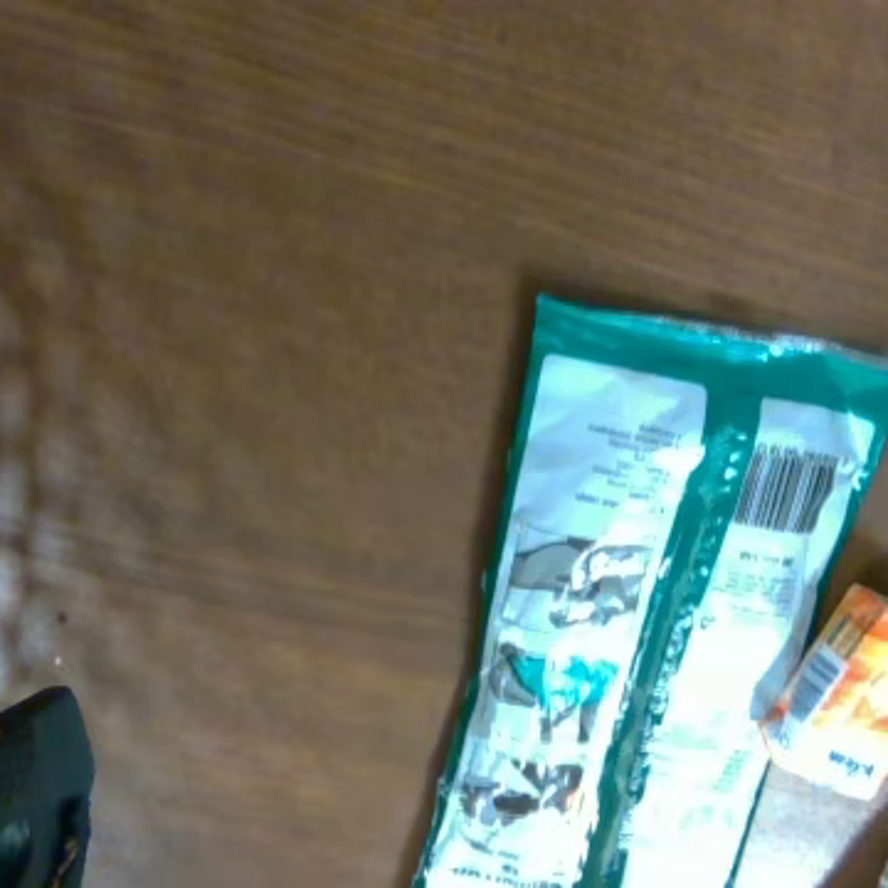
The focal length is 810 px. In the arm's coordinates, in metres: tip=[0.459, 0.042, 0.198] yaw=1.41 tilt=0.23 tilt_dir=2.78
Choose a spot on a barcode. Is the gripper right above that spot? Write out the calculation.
Barcode: pixel (788, 482)
Spot straight below the gripper: (471, 413)
Offset right in the picture ≈ 0.115 m
Offset up in the picture ≈ -0.022 m
Picture right, in the arm's axes = (cos(yaw), sin(yaw)) = (cos(1.41), sin(1.41)) = (0.160, 0.987)
Picture up, in the arm's axes = (-sin(yaw), cos(yaw)) = (-0.987, 0.160)
Move = offset right × picture right + offset up × picture up = 0.115 × (0.160, 0.987) + (-0.022) × (-0.987, 0.160) = (0.040, 0.110) m
Target = tip + move = (0.459, 0.042) + (0.040, 0.110) = (0.499, 0.152) m
Distance to move = √(0.040² + 0.110²) = 0.117 m
Lined up (within 0.02 m)? 0.117 ≥ 0.02, so no
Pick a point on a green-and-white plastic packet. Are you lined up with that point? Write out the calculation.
Green-and-white plastic packet: pixel (701, 430)
Spot straight below the gripper: (471, 413)
Offset right in the picture ≈ 0.080 m
Offset up in the picture ≈ -0.002 m
Picture right, in the arm's axes = (cos(yaw), sin(yaw)) = (cos(1.41), sin(1.41)) = (0.160, 0.987)
Picture up, in the arm's axes = (-sin(yaw), cos(yaw)) = (-0.987, 0.160)
Move = offset right × picture right + offset up × picture up = 0.080 × (0.160, 0.987) + (-0.002) × (-0.987, 0.160) = (0.015, 0.079) m
Target = tip + move = (0.459, 0.042) + (0.015, 0.079) = (0.474, 0.121) m
Distance to move = √(0.015² + 0.079²) = 0.080 m
Lined up (within 0.02 m)? 0.080 ≥ 0.02, so no
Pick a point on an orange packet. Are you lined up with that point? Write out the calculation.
Orange packet: pixel (871, 682)
Spot straight below the gripper: (471, 413)
Offset right in the picture ≈ 0.149 m
Offset up in the picture ≈ -0.095 m
Picture right, in the arm's axes = (cos(yaw), sin(yaw)) = (cos(1.41), sin(1.41)) = (0.160, 0.987)
Picture up, in the arm's axes = (-sin(yaw), cos(yaw)) = (-0.987, 0.160)
Move = offset right × picture right + offset up × picture up = 0.149 × (0.160, 0.987) + (-0.095) × (-0.987, 0.160) = (0.118, 0.132) m
Target = tip + move = (0.459, 0.042) + (0.118, 0.132) = (0.577, 0.174) m
Distance to move = √(0.118² + 0.132²) = 0.177 m
Lined up (within 0.02 m)? 0.177 ≥ 0.02, so no
